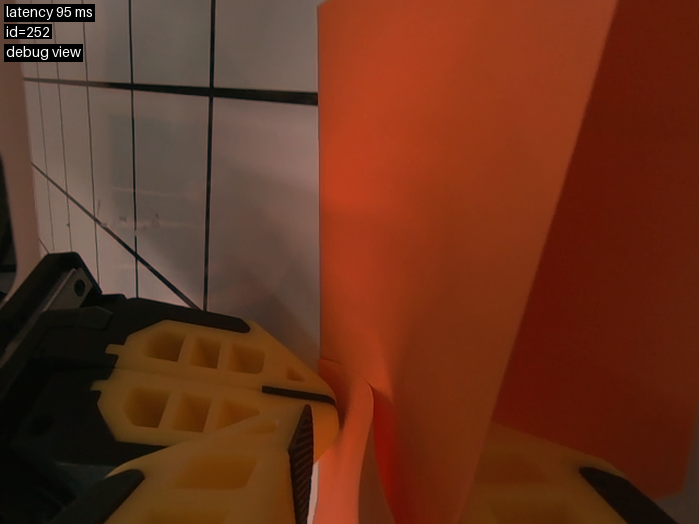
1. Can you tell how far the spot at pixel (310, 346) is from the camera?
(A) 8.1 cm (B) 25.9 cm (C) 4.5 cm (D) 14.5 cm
D
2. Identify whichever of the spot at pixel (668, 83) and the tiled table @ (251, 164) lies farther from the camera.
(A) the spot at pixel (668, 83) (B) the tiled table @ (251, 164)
B
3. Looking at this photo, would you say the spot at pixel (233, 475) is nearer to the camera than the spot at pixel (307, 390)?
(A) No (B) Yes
B
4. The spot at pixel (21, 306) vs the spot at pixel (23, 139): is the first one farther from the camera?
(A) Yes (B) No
B
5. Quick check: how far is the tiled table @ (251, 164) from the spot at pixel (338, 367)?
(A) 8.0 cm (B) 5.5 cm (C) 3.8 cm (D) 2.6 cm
A
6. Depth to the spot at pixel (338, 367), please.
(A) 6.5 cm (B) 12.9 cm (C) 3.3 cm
B
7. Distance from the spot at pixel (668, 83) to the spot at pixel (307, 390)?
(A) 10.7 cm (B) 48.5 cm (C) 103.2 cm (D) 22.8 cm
A
